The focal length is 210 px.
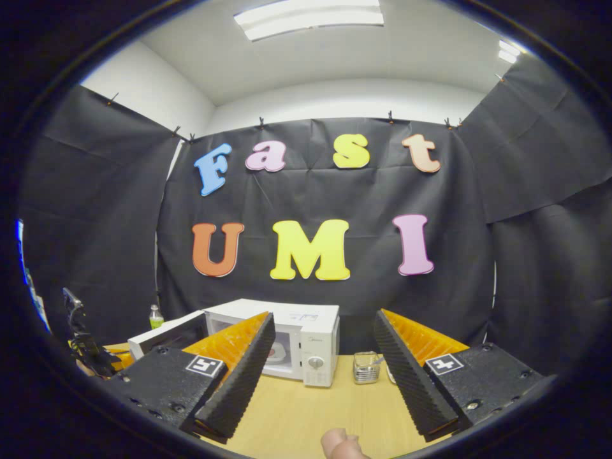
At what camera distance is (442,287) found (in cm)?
71.5

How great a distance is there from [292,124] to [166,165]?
842 mm

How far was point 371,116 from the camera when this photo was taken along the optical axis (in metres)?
1.044

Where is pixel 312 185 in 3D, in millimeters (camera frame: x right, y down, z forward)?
(28, -237, 957)

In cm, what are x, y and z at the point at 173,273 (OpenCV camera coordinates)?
(-69.8, 25.5, 88.0)

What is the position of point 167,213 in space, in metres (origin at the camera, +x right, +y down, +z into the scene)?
(-0.780, -0.104, 0.952)

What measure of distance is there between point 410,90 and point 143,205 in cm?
230.5

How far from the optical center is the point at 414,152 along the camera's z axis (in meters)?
0.880

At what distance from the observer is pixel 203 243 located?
3.033 feet

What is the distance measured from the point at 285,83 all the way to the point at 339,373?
2.405 meters

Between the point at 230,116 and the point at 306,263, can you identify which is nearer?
the point at 306,263

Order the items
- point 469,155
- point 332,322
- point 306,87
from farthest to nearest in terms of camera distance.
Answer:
point 306,87 → point 469,155 → point 332,322

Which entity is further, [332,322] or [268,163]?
[268,163]

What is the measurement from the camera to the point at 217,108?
5.377 feet

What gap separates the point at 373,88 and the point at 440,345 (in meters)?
2.004

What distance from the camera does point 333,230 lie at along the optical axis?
89.2 centimetres

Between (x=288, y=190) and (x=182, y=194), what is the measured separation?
61.4cm

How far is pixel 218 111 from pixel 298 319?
2.108 m

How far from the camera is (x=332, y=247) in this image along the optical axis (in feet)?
2.857

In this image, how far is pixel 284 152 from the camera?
1037 millimetres

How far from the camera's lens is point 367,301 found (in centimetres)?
77.1

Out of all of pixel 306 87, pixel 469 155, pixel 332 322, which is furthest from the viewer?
pixel 306 87

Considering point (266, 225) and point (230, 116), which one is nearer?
point (266, 225)
